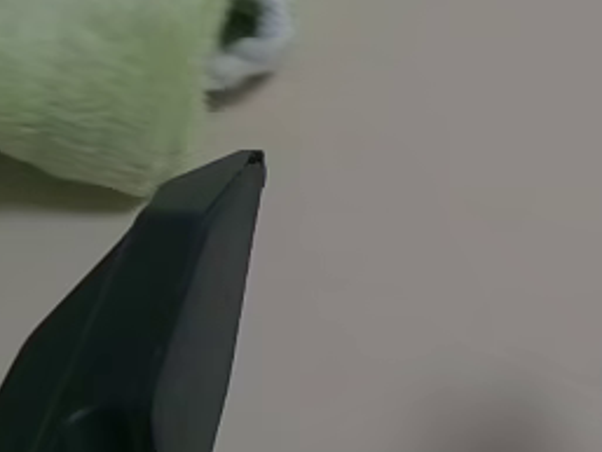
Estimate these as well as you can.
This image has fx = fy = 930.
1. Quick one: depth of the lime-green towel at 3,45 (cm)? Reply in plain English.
From where the picture was taken, the lime-green towel at 3,45 is about 19.9 cm away.
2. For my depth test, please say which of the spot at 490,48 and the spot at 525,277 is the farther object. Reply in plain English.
Of the two, the spot at 490,48 and the spot at 525,277, the farther is the spot at 490,48.
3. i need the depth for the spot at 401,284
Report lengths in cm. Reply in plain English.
The depth of the spot at 401,284 is 18.9 cm.
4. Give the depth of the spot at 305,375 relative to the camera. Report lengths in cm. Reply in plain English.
The spot at 305,375 sits 18.1 cm from the camera.
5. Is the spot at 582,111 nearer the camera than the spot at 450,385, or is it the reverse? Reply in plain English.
In the comparison between the spot at 582,111 and the spot at 450,385, the closer to the camera is the spot at 450,385.
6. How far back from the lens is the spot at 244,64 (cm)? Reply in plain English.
Looking through the camera, the spot at 244,64 is about 22.0 cm away.
